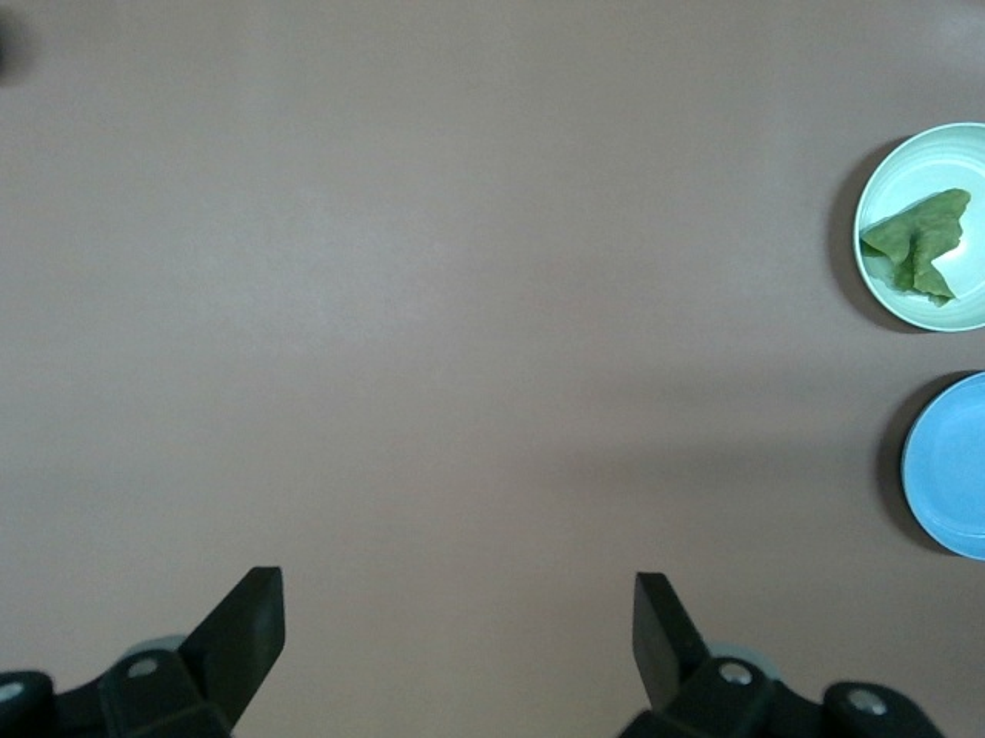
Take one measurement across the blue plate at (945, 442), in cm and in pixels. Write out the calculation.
True size ≈ 15.7 cm
Opposite edges: (943, 392), (943, 545)
Size in the image = 545 - 392 = 153 px
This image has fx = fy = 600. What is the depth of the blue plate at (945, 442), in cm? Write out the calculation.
Depth = focal length · true size / size in the image = 600 · 15.7 / 153 = 61.6 cm
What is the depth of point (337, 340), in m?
0.613
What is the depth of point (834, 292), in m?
0.603
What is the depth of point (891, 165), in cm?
57.5
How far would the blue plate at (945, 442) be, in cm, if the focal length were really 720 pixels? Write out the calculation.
Depth = focal length · true size / size in the image = 720 · 15.7 / 153 = 73.9 cm
